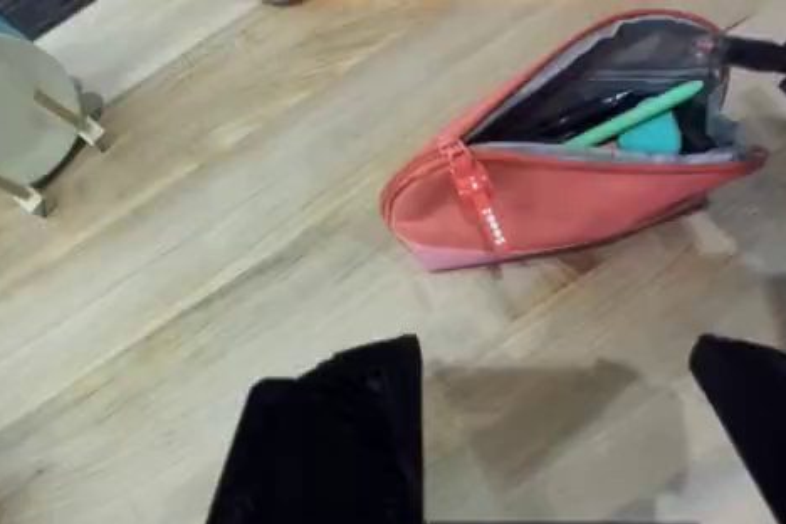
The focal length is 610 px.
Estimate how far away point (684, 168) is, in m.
0.336
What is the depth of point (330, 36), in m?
0.471
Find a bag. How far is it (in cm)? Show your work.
Location: (503, 195)
Edge pixels: (400, 238), (727, 75)
Size in the image = √((727 - 400)² + (238 - 75)²) = 365 px
Real size ≈ 22.8 cm
Depth = focal length · real size / size in the image = 610 · 22.8 / 365 = 38.1 cm
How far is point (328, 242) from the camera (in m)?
0.443
